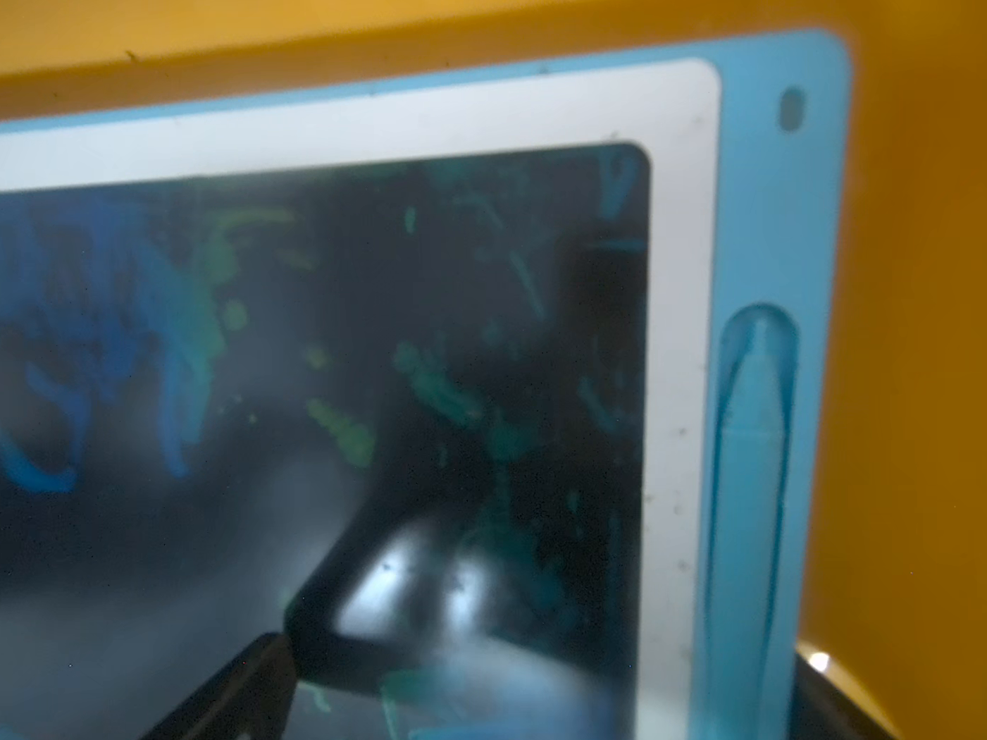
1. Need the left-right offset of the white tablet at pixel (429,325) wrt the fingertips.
left 2 centimeters
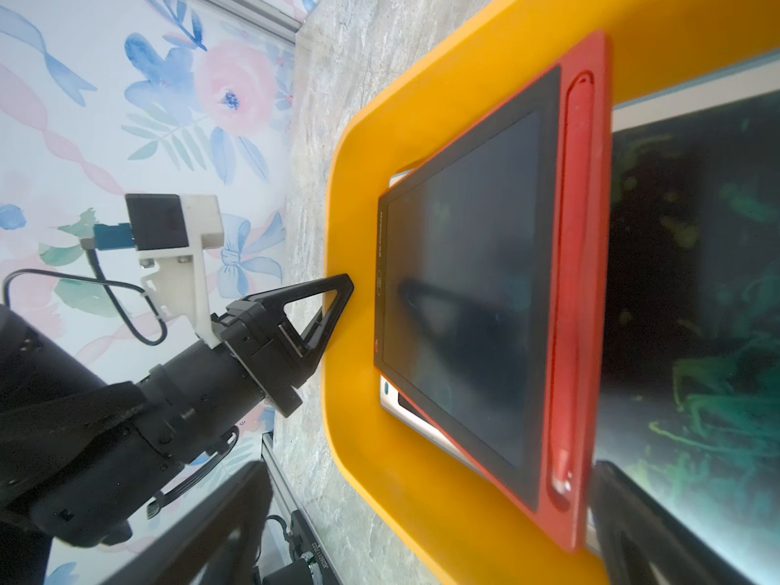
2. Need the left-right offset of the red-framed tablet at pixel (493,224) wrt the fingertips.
right 3 centimeters
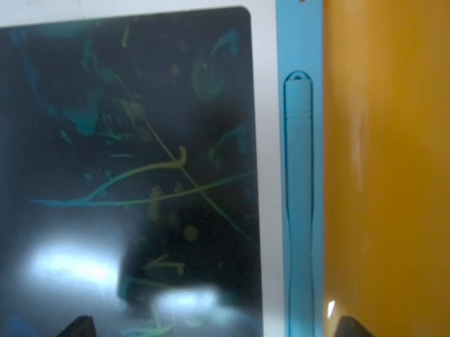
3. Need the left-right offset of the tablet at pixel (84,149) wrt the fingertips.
left 5 centimeters
